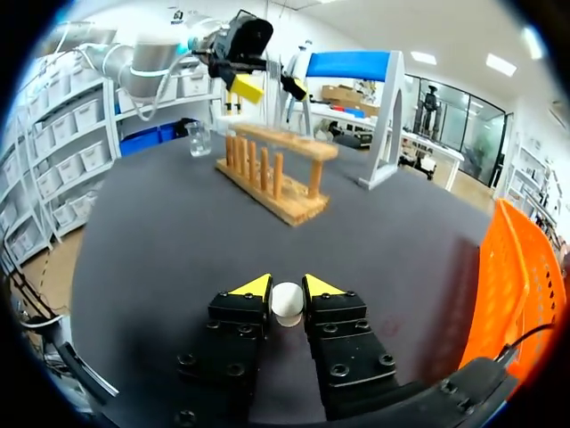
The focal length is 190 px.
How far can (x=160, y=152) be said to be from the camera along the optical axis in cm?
49.5

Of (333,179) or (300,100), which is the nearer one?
(300,100)

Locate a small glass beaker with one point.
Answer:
[198, 137]

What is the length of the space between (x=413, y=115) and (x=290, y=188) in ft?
19.73

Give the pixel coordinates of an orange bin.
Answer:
(517, 276)

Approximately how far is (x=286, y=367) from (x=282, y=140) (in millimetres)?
240

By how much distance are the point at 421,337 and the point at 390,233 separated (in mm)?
141

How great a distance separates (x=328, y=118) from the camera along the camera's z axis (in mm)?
1961

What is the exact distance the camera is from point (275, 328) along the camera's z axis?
121 millimetres

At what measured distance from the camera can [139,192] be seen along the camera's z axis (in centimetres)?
27.6

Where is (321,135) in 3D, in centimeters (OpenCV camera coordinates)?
(53.6, -118.1, 287.4)

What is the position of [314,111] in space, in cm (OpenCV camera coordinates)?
(32.1, -121.1, 210.2)

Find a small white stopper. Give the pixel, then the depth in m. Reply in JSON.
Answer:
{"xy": [288, 301], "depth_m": 0.100}

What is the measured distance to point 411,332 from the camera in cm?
10.7

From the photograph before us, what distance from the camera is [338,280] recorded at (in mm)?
161

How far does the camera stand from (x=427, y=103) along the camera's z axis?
201.2 cm

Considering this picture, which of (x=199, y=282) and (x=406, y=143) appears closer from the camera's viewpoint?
(x=199, y=282)

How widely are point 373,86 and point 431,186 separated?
5254mm

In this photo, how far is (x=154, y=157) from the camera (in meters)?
0.45

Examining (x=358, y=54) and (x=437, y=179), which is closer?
(x=358, y=54)
